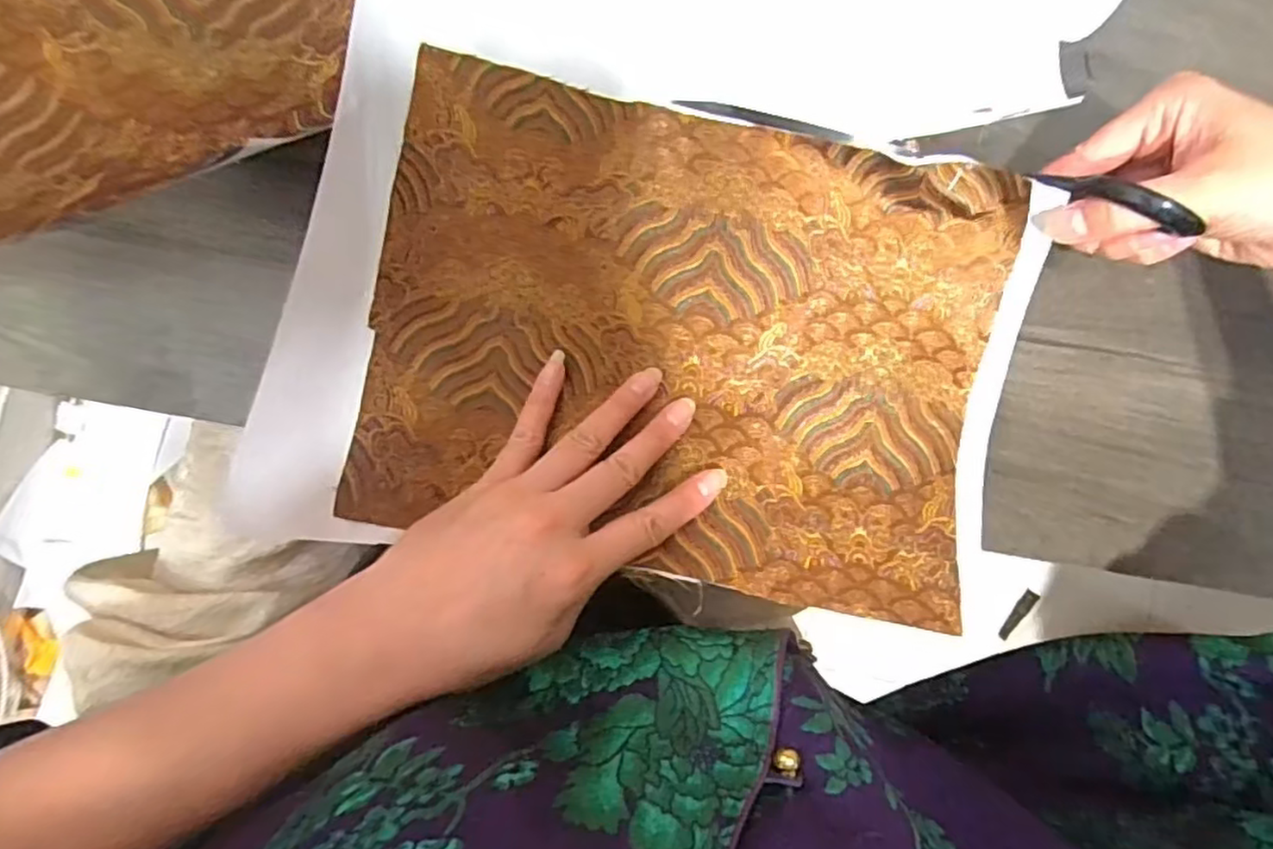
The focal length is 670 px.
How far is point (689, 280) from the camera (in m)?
0.295
